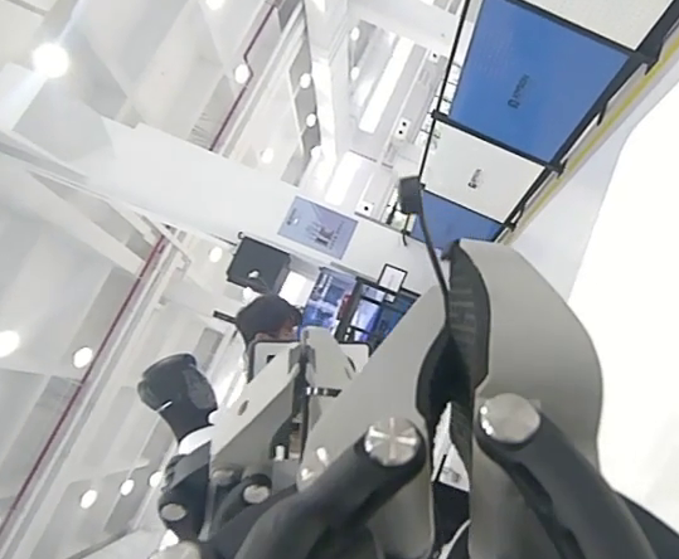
Question: Can you tell me which is farther away, pixel 257,238 or pixel 502,317?
Answer: pixel 257,238

Question: Can you tell me which is farther away, pixel 572,86 or pixel 495,144?
Answer: pixel 495,144

Question: Can you tell me which is farther away, pixel 363,184 or pixel 489,181?
Answer: pixel 363,184

Question: Pixel 216,90 — depth?
Answer: 21.0 feet

